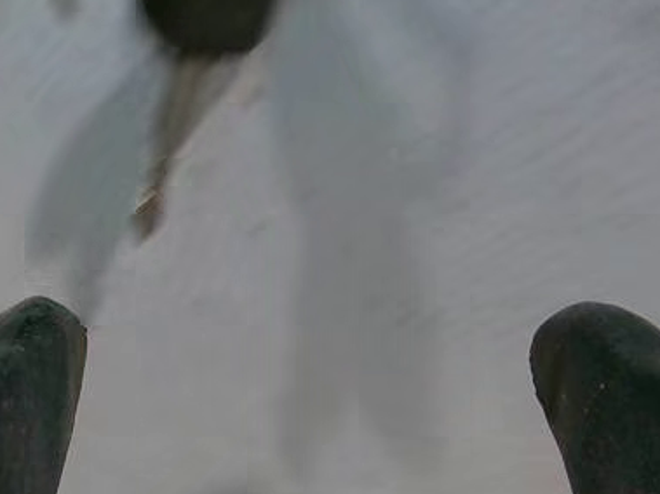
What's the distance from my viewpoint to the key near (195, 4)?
about 16.0 cm
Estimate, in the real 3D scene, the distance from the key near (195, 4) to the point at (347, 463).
about 13.0 cm
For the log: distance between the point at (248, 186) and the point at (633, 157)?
about 9.0 cm
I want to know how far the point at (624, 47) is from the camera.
about 14.6 cm
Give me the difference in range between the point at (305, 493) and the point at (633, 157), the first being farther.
about 5.8 cm
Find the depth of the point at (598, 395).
about 9.0 cm
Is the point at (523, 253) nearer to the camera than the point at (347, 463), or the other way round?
the point at (523, 253)
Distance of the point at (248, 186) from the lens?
about 18.6 cm
